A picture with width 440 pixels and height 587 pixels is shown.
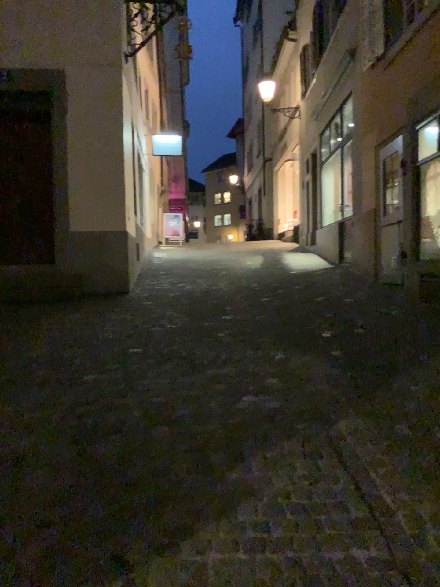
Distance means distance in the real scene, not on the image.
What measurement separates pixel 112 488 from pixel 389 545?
118cm

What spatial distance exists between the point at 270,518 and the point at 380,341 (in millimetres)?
2779

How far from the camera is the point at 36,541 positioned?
1827 mm

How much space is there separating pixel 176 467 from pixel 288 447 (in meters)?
0.62

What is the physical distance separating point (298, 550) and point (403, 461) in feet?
2.96

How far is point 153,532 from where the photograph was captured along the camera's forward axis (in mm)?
1897

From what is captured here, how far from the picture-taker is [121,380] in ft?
11.4

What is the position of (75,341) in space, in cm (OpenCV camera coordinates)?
(-129, 49, 435)

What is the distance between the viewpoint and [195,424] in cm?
283

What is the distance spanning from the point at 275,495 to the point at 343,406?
1128 mm

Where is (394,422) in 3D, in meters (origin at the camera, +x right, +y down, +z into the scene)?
(1.04, 0.80, 2.87)

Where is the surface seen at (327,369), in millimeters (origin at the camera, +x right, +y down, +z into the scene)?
(854, 645, 3803)

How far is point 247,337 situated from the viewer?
4656mm

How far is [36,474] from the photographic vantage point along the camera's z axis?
227 cm

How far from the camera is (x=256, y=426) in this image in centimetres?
282

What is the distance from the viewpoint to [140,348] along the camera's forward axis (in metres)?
4.20

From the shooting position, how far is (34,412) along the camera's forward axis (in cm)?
292
